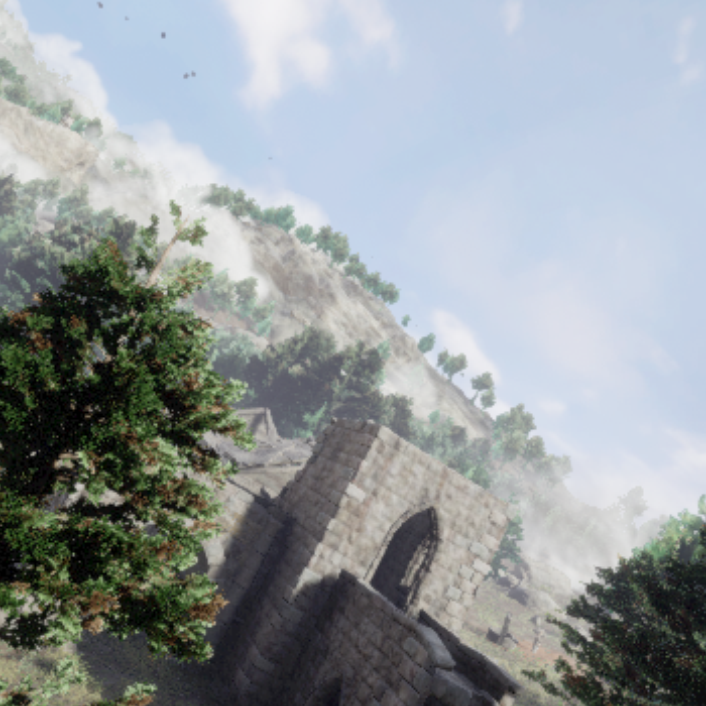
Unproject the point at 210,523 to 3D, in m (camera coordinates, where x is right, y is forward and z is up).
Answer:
(-1.96, 8.61, -2.30)

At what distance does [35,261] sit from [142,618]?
45068 millimetres

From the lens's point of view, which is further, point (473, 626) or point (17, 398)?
point (473, 626)

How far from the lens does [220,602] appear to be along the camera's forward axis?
27.5 feet

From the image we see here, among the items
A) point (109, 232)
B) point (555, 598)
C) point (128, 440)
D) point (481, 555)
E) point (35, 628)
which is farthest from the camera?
point (555, 598)

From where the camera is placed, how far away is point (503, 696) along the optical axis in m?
17.3

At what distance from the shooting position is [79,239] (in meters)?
46.5

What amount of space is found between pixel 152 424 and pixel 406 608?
15.2 m

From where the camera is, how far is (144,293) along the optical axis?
27.5 feet

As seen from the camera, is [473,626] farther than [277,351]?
No

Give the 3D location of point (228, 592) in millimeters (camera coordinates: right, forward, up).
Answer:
(-4312, 21765, -8118)

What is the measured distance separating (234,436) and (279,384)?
51.6 m

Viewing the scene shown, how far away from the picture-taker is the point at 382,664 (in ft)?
54.4

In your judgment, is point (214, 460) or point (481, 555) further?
point (481, 555)

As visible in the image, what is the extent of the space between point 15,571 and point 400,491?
14448mm

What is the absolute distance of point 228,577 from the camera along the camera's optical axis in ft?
71.8

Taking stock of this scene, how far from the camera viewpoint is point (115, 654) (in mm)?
19888

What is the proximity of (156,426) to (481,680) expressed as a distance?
1360 cm

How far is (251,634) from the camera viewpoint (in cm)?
2093

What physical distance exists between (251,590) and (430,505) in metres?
6.84

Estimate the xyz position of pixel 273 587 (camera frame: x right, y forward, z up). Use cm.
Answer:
(-275, 2144, -781)

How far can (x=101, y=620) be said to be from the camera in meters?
9.58

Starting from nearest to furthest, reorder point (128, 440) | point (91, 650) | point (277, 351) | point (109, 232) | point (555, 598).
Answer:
point (128, 440), point (91, 650), point (109, 232), point (277, 351), point (555, 598)
